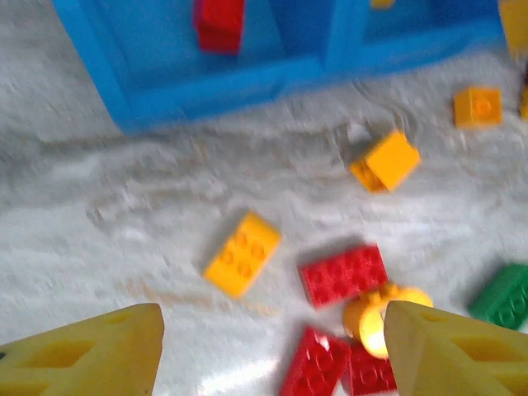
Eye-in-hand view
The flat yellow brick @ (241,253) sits 146 mm from the gripper's fingertips.
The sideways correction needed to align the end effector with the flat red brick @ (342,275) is 55 mm right.
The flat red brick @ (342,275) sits 248 mm from the camera.
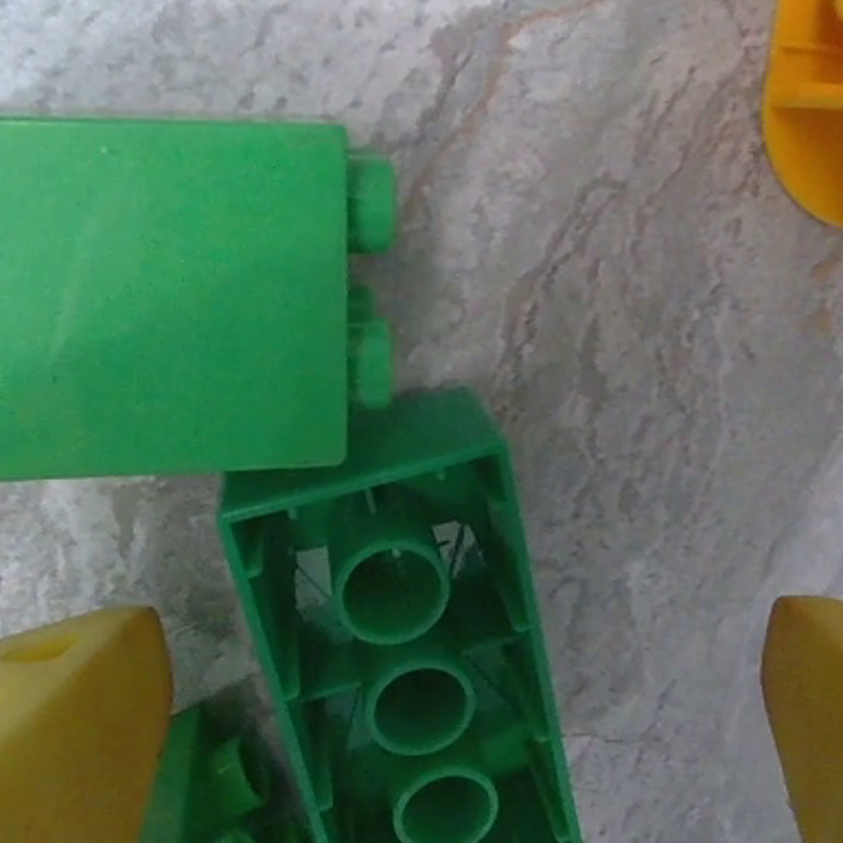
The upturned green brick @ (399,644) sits 12 mm from the gripper's fingertips.
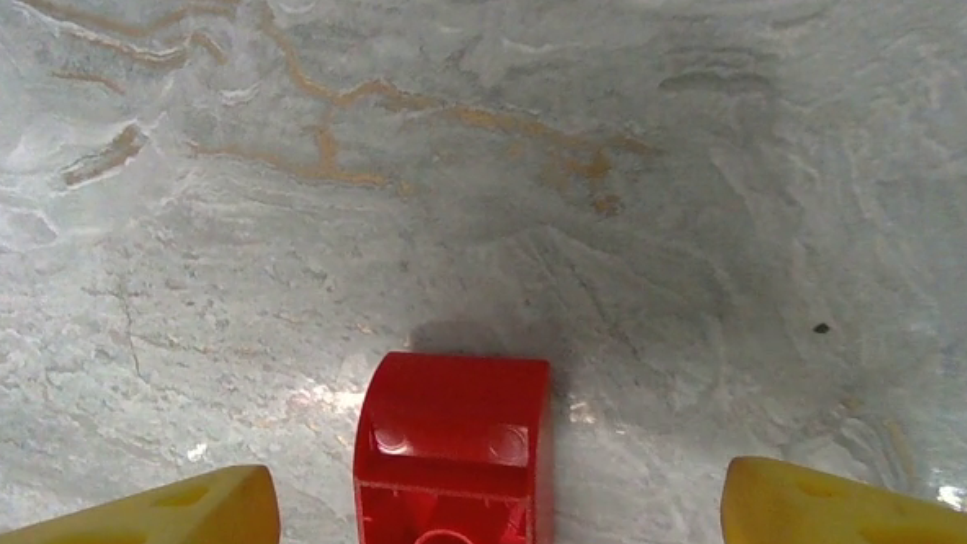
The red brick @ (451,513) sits 21 mm from the gripper's fingertips.
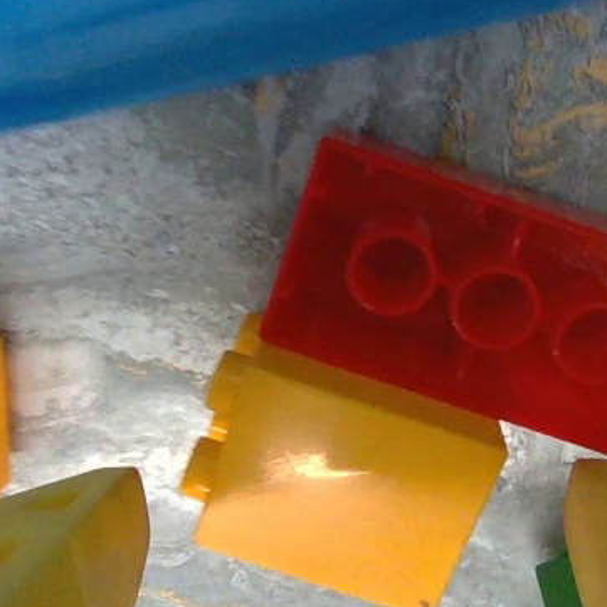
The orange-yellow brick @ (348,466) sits 5 mm from the gripper's fingertips.
